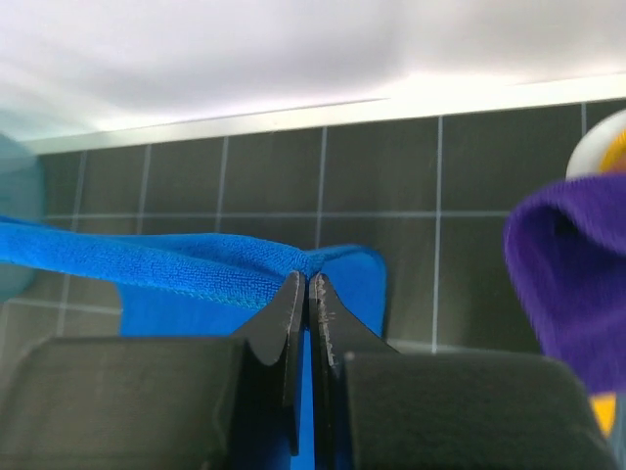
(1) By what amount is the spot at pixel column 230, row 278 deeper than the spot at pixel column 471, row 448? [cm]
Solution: 13.5
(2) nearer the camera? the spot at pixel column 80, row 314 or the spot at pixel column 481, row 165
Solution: spot at pixel column 481, row 165
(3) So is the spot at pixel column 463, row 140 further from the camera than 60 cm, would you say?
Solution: No
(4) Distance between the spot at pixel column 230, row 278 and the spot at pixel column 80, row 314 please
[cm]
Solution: 37.0
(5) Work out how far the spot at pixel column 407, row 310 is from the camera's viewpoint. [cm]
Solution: 31.4
